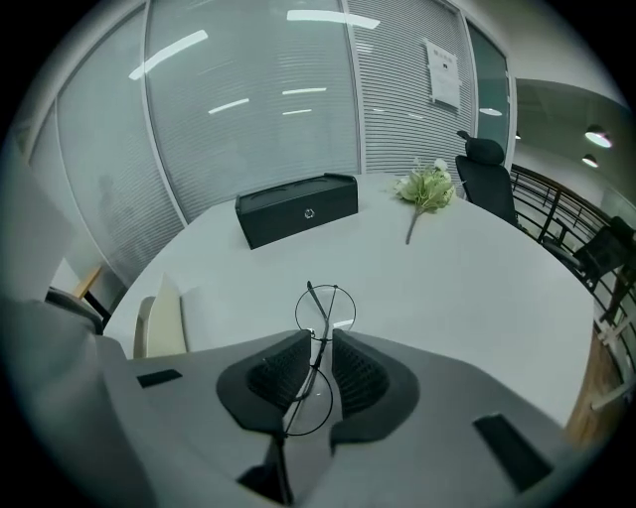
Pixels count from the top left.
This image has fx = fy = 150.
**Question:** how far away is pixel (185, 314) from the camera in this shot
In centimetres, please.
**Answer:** 16.7 centimetres

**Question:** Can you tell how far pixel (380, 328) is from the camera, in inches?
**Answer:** 5.1 inches

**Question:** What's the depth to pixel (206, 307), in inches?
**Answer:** 6.9 inches

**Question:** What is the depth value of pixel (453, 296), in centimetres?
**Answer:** 13.9 centimetres

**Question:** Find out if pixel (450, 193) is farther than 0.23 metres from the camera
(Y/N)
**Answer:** Y

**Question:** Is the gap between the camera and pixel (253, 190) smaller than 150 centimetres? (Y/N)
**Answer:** Y

